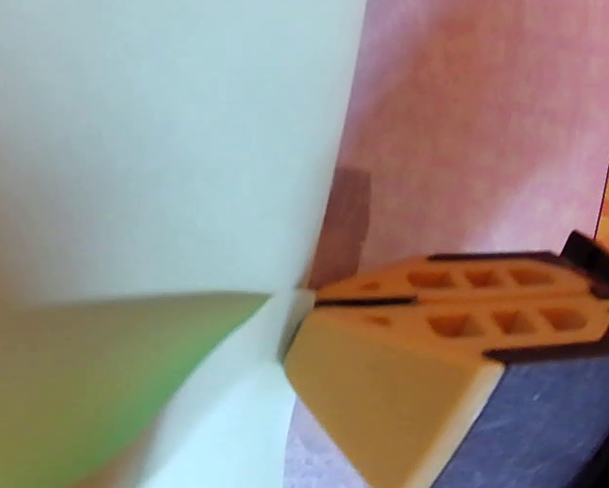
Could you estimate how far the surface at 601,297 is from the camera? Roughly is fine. Looks like 5 in.
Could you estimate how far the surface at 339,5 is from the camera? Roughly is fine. Looks like 4 in.
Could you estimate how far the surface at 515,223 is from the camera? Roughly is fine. Looks like 10 in.
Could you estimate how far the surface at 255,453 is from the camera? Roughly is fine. Looks like 5 in.
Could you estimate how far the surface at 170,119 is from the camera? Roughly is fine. Looks like 3 in.
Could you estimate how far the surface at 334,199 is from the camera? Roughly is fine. Looks like 5 in.
